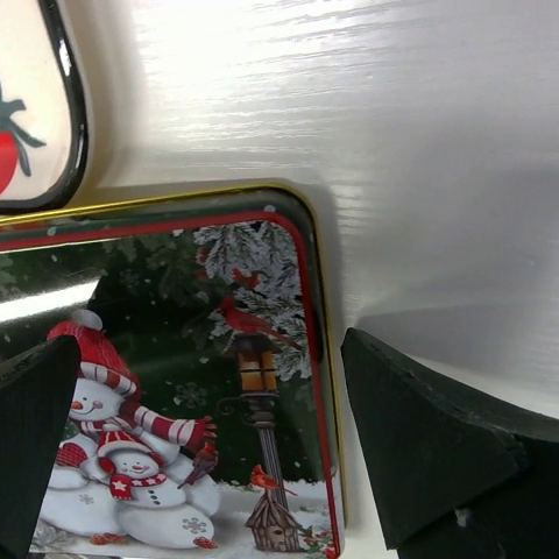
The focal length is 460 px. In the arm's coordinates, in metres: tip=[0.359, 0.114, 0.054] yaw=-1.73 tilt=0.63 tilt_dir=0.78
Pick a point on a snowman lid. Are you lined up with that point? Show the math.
Snowman lid: at (155, 303)
Going straight down, the gripper lands at: (209, 342)
Offset right in the image ≈ -0.015 m
Offset up in the image ≈ 0.015 m
Image right, in the arm's axes = (cos(yaw), sin(yaw)) = (cos(-1.73), sin(-1.73)) = (-0.159, -0.987)
Image up, in the arm's axes = (-sin(yaw), cos(yaw)) = (0.987, -0.159)
Move = offset right × image right + offset up × image up = -0.015 × (-0.159, -0.987) + 0.015 × (0.987, -0.159) = (0.017, 0.012) m
New position = tip + move = (0.359, 0.114) + (0.017, 0.012) = (0.376, 0.126) m
Length of the move = √(0.017² + 0.012²) = 0.021 m
Lined up (within 0.02 m)? 0.021 ≥ 0.02, so no
